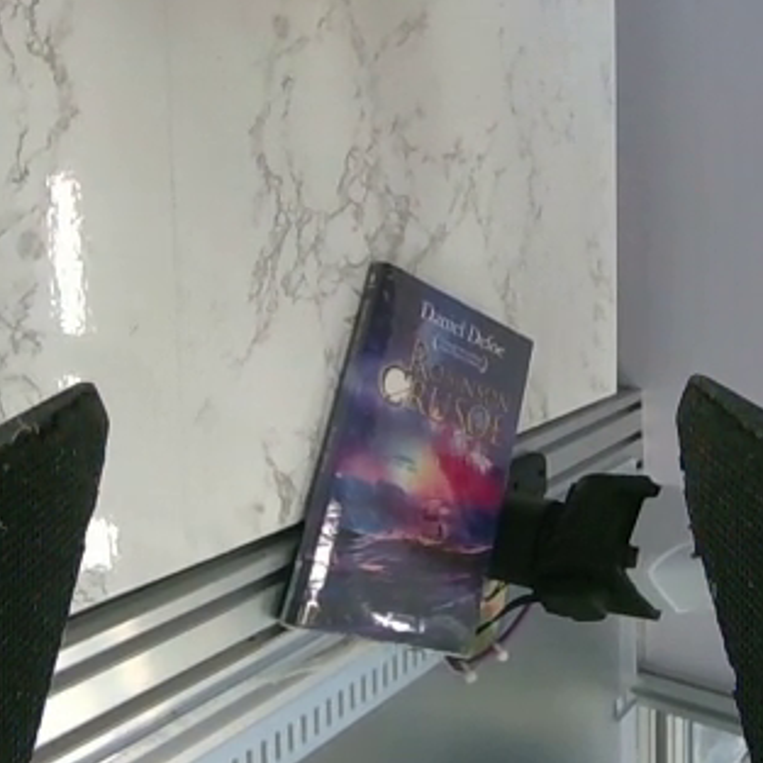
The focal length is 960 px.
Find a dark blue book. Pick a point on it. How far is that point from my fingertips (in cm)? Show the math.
Where the fingertips would meet: pixel (386, 394), depth ≈ 14.9 cm
Dark blue book: pixel (422, 422), depth ≈ 59.6 cm
Ahead = object depth − fingertip depth = 59.6 − 14.9 = 44.7 cm
Right of the fingertips ≈ 1.8 cm
Down from the fingertips ≈ 7.3 cm
Straight-line distance = √(ahead² + right² + down²) = √(44.7² + 1.8² + 7.3²) = 45.3 cm
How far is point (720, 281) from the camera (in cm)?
87.7
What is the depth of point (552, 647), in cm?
79.9
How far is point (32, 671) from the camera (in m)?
0.121
